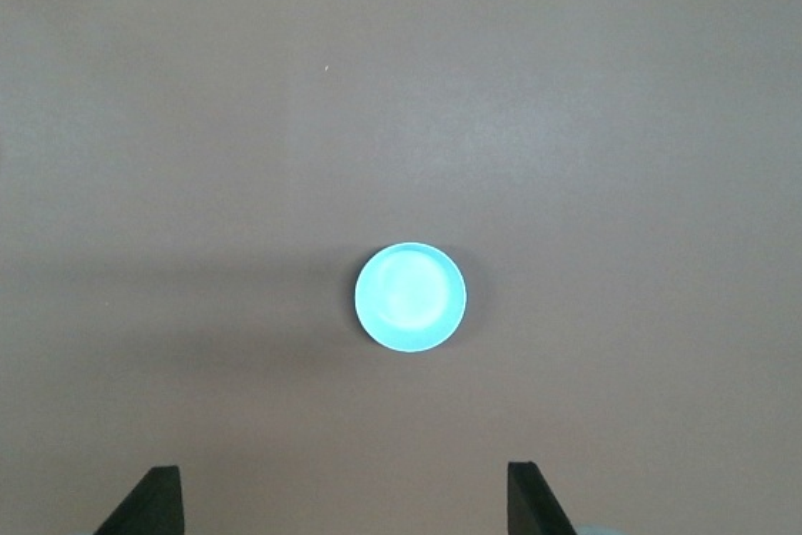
The blue bowl is roughly 4.8 in across.
